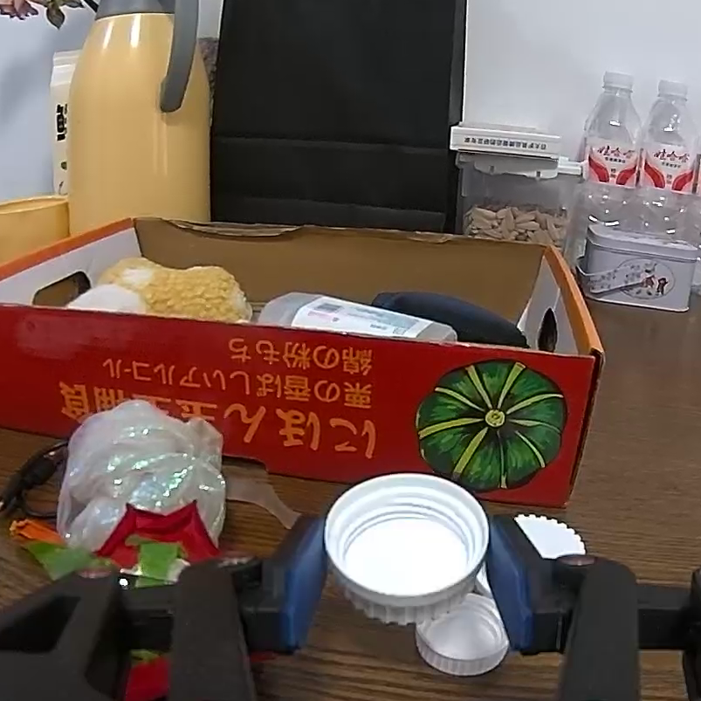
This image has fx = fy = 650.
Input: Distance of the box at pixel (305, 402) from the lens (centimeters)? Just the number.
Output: 26.1
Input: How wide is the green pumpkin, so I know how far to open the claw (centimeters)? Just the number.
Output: 5.9
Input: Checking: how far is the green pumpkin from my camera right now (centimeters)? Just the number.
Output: 25.5
